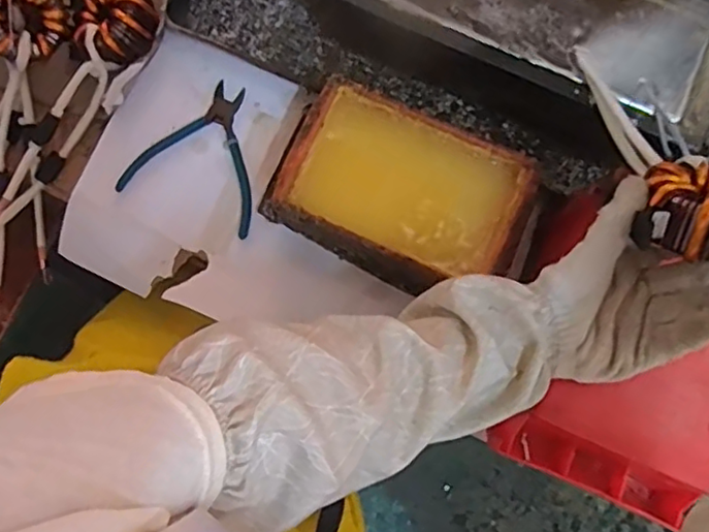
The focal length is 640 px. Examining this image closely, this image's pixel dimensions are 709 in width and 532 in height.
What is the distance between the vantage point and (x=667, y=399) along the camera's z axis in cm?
47.9

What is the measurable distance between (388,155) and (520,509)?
1020mm

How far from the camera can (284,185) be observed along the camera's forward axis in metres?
0.523

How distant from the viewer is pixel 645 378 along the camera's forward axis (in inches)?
18.79

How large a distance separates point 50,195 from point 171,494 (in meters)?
0.420

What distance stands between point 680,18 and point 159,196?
486mm

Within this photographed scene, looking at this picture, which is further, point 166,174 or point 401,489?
point 401,489

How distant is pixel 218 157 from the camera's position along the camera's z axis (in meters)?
0.589

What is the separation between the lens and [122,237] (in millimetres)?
570

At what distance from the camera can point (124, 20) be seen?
56.5cm

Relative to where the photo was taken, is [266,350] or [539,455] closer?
[266,350]

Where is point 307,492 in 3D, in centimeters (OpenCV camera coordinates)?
(-2.6, 12.2, 34.6)

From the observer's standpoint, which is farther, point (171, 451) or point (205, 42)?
point (205, 42)

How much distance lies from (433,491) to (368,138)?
0.957m

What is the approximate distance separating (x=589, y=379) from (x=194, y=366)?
272mm

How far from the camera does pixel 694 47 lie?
57.9 centimetres

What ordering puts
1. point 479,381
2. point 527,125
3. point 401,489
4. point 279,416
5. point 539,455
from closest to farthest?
1. point 279,416
2. point 479,381
3. point 539,455
4. point 527,125
5. point 401,489

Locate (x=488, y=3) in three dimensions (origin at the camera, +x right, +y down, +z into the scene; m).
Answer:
(0.116, -0.229, 0.564)

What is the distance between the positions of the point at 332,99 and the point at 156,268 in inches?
8.55

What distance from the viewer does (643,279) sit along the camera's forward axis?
454 mm

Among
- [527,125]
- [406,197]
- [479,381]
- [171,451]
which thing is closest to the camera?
[171,451]

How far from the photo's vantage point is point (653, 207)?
1.392ft

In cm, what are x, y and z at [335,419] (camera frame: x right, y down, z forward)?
(-1.1, 8.5, 35.5)
